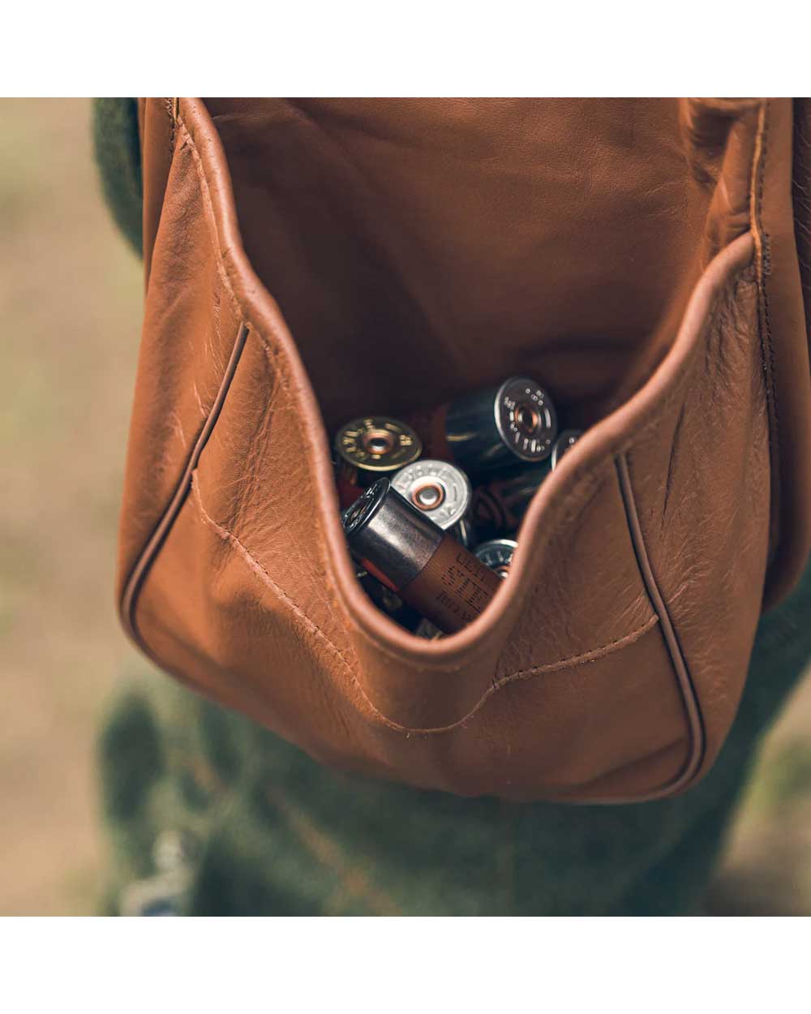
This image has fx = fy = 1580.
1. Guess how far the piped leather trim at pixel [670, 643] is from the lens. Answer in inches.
Looks like 14.8 inches.
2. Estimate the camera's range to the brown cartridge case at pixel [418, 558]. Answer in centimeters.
It's about 37.7 centimeters away.
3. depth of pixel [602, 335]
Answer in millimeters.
It's roughly 433 millimeters from the lens.
